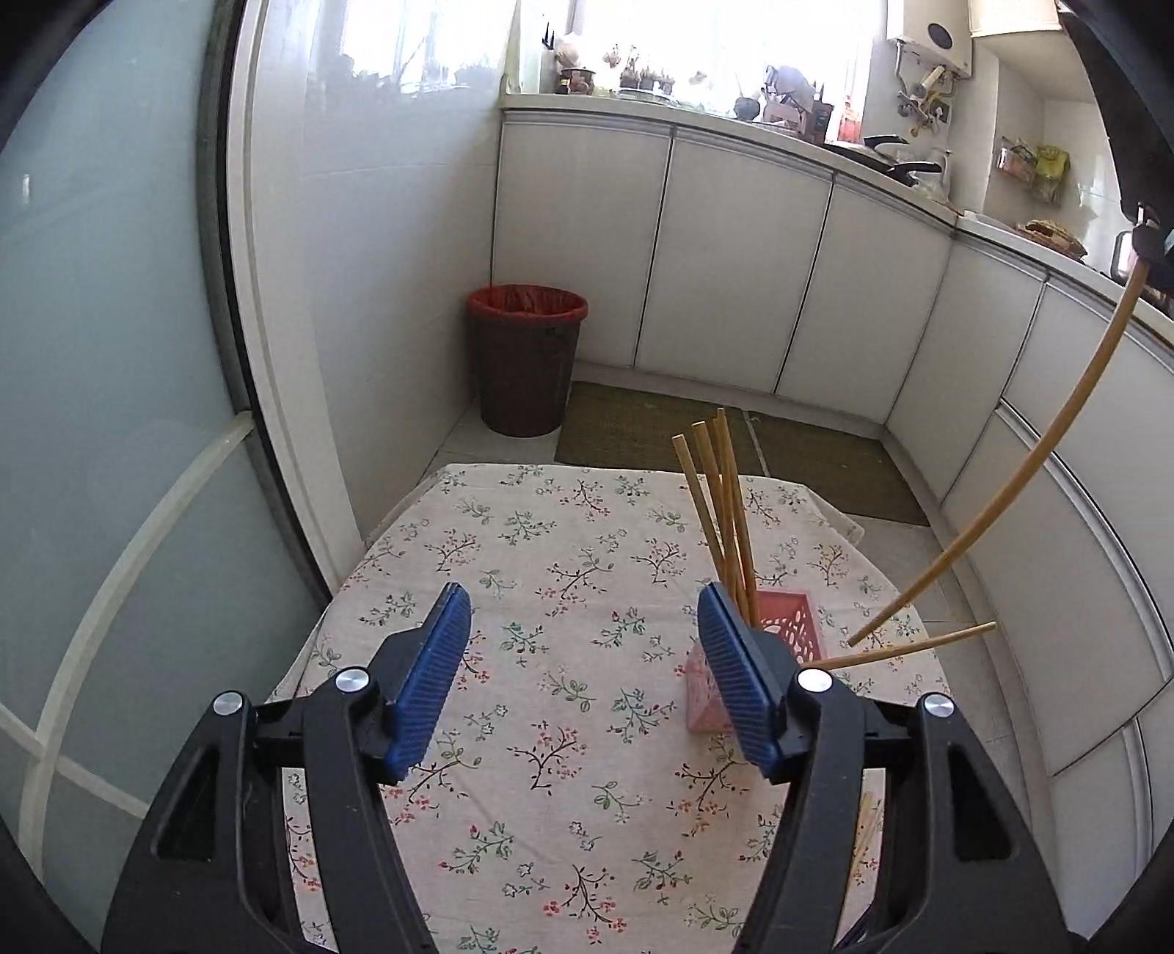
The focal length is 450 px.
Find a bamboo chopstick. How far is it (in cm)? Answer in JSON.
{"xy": [679, 442], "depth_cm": 28.6}
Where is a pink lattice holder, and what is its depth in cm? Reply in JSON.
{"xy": [784, 610], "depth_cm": 30.6}
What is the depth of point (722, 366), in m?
1.16
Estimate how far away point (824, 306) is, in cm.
100.1
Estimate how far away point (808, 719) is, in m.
0.07
